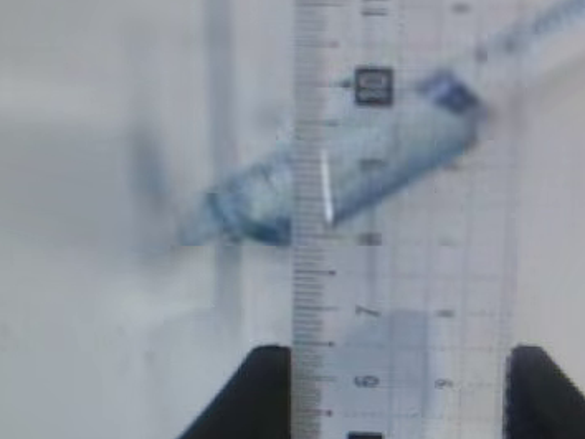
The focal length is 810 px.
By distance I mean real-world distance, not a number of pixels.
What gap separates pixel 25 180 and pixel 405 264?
0.283 ft

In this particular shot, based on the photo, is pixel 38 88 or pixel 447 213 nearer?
pixel 447 213

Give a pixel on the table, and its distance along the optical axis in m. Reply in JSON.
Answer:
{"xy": [17, 70], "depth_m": 0.160}

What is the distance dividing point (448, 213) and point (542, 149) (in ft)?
0.144

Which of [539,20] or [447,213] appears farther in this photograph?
[539,20]

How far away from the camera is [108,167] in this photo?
0.523 ft

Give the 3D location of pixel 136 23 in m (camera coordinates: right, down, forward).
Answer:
(-0.029, -0.036, 0.155)

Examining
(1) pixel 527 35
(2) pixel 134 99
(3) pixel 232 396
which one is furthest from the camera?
(2) pixel 134 99

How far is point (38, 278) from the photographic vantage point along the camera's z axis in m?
0.165

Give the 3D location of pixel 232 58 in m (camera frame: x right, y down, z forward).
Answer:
(-0.011, -0.030, 0.152)

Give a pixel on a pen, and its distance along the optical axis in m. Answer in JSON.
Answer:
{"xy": [547, 38], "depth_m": 0.132}

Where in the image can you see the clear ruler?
[407,154]

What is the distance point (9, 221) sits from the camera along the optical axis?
16.4 centimetres

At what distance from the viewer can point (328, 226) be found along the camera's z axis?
0.108 m

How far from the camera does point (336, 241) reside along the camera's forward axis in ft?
0.356

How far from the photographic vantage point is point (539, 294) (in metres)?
0.145

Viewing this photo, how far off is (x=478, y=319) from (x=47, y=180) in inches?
3.57

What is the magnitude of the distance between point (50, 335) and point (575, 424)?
10.9 cm

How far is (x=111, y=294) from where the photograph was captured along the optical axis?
0.163 metres

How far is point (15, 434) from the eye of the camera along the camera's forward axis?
0.170 meters
